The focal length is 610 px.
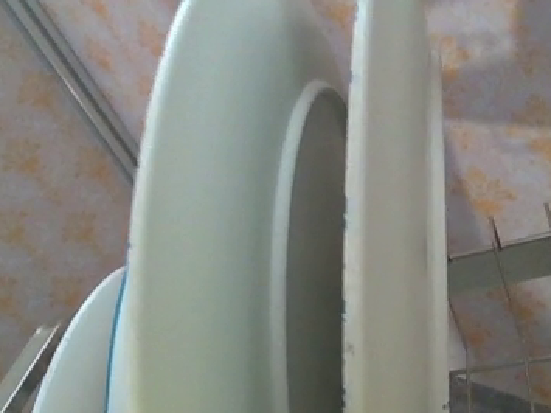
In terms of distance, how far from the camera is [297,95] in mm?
164

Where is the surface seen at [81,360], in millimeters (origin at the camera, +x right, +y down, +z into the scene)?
(-71, 57, 224)

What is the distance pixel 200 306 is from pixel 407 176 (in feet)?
0.141

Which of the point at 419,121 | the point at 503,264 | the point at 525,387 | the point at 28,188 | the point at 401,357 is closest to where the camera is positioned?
the point at 401,357

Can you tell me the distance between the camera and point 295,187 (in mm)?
149

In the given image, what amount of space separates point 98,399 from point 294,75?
14.1 centimetres

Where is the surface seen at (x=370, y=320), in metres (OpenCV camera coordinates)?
(0.014, 0.016, 0.085)

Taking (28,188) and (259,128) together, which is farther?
(28,188)

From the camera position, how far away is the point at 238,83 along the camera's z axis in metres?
0.134

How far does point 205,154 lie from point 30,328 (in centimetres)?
83.3

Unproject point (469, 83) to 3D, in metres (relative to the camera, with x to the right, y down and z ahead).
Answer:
(0.138, -0.087, 0.428)

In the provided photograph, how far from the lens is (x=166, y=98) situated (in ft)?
0.363

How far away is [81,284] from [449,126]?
2.057ft

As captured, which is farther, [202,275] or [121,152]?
[121,152]

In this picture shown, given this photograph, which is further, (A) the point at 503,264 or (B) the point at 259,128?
(A) the point at 503,264

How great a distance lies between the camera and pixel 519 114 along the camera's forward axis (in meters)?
0.415

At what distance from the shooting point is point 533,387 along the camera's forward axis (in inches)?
24.07

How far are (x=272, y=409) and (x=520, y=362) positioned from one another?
21.29 inches

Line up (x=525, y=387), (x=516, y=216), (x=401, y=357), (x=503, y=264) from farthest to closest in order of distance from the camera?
1. (x=525, y=387)
2. (x=516, y=216)
3. (x=503, y=264)
4. (x=401, y=357)

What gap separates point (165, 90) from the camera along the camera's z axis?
0.366ft

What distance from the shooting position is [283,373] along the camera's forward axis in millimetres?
129

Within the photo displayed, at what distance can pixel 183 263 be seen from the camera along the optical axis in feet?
0.348

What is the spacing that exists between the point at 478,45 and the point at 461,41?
0.042 ft
